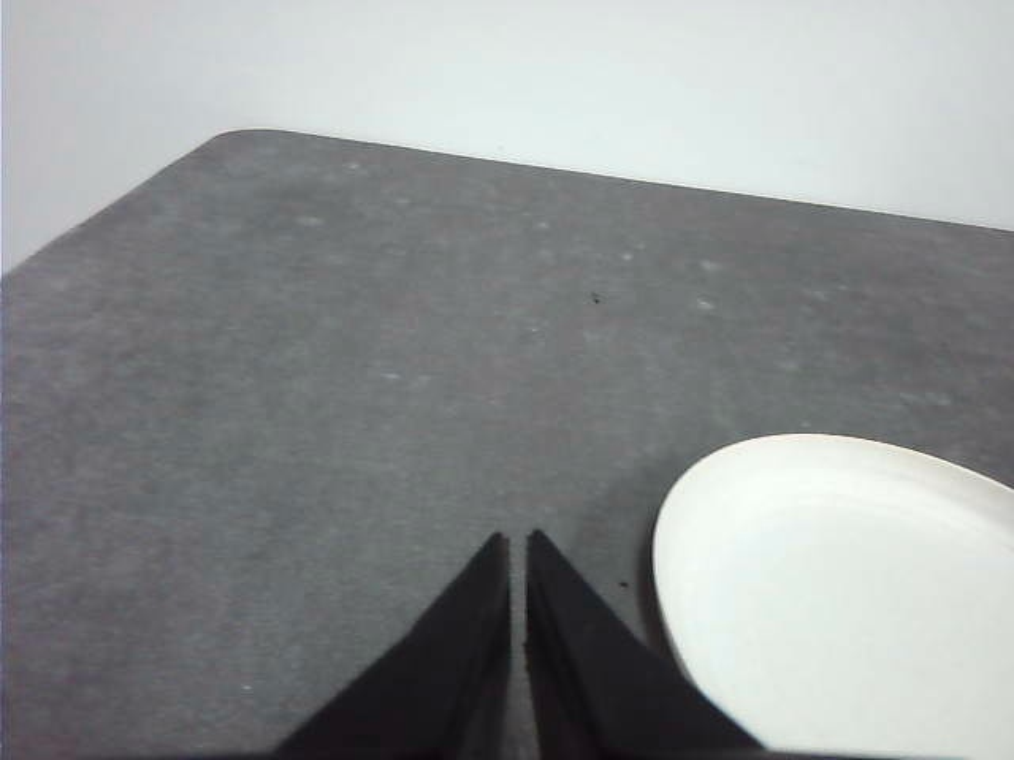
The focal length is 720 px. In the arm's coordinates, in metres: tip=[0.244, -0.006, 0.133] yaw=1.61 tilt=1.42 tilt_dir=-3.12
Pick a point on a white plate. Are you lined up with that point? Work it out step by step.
White plate: pixel (840, 602)
Spot straight below the gripper: below the image
Gap right in the image ≈ 0.138 m
Gap up in the image ≈ 0.112 m
Image right, in the arm's axes = (cos(yaw), sin(yaw)) = (cos(1.61), sin(1.61)) = (-0.039, 0.999)
Image up, in the arm's axes = (-sin(yaw), cos(yaw)) = (-0.999, -0.039)
Move = gap right × image right + gap up × image up = 0.138 × (-0.039, 0.999) + 0.112 × (-0.999, -0.039) = (-0.117, 0.133) m
Target = tip + move = (0.244, -0.006) + (-0.117, 0.133) = (0.127, 0.127) m
Distance to move = √((-0.117)² + 0.133²) = 0.177 m
Lined up (within 0.02 m)? 0.177 ≥ 0.02, so no
